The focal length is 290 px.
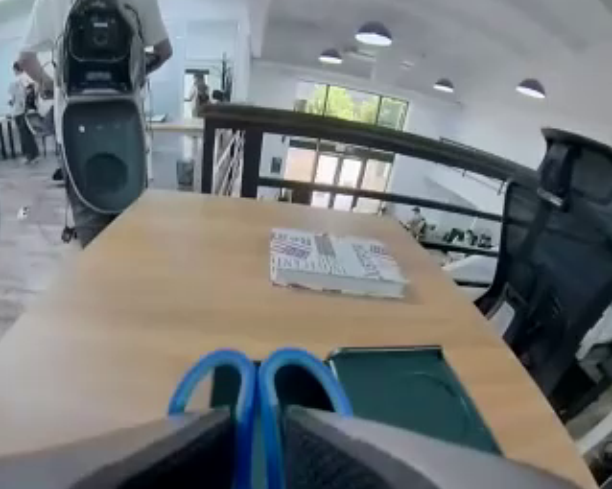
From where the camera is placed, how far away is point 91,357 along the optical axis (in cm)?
27.6

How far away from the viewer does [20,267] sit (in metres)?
1.43

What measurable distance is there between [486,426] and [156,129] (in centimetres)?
260.7

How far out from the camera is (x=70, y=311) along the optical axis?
1.069 feet

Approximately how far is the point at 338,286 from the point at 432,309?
0.19 metres

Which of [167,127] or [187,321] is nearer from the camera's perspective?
[187,321]

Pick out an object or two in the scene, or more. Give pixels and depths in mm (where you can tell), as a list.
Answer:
- black office chair (570, 227)
- blue-handled scissors (258, 472)
- box (426, 394): 261 mm

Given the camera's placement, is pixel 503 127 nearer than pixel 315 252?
No

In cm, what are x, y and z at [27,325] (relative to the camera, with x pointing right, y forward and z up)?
(-37.9, 28.0, -10.6)

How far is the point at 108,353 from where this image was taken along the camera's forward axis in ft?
0.95

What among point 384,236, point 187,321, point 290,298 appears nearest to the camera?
point 187,321

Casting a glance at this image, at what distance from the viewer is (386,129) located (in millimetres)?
993

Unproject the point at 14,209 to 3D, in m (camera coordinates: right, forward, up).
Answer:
(-2.885, 2.051, 0.422)

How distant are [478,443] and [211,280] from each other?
0.42 meters

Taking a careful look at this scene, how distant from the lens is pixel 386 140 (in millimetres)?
989

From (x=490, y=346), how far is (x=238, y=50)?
544.0 cm

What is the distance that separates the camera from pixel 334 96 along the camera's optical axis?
610.0cm

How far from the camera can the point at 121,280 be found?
41.5cm
